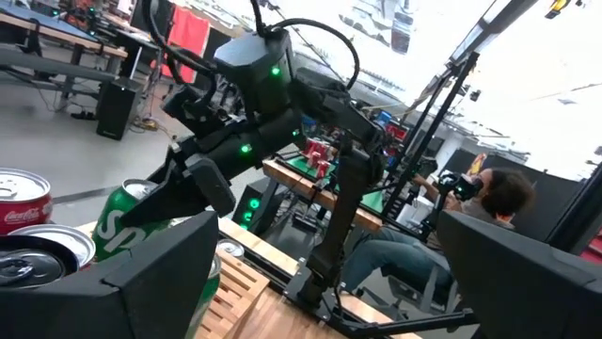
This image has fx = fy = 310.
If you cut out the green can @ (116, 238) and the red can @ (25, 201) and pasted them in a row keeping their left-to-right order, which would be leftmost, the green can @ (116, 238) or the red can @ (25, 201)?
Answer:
The red can.
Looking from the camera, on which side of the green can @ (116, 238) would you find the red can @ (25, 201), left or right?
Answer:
Left.
